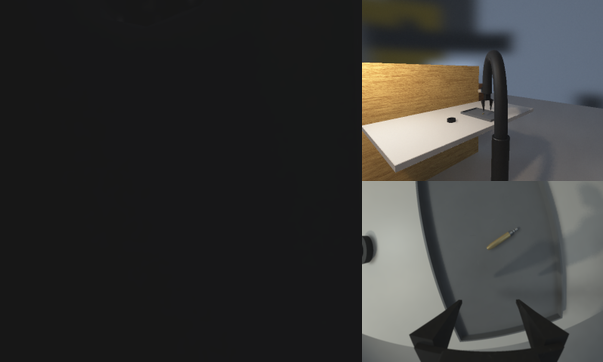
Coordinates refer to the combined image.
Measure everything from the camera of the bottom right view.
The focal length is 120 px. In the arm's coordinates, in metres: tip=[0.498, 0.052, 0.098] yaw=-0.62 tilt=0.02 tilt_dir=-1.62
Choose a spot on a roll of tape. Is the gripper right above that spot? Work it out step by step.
Roll of tape: pixel (366, 249)
Spot straight below the gripper: (488, 287)
Gap right in the image ≈ -0.227 m
Gap up in the image ≈ 0.067 m
Image right, in the arm's axes = (cos(yaw), sin(yaw)) = (cos(-0.62), sin(-0.62)) = (0.814, -0.581)
Image up, in the arm's axes = (-sin(yaw), cos(yaw)) = (0.581, 0.814)
Move = gap right × image right + gap up × image up = -0.227 × (0.814, -0.581) + 0.067 × (0.581, 0.814) = (-0.146, 0.186) m
New position = tip + move = (0.498, 0.052) + (-0.146, 0.186) = (0.352, 0.238) m
Distance to move = √((-0.146)² + 0.186²) = 0.236 m
Lined up (within 0.02 m)? 0.236 ≥ 0.02, so no
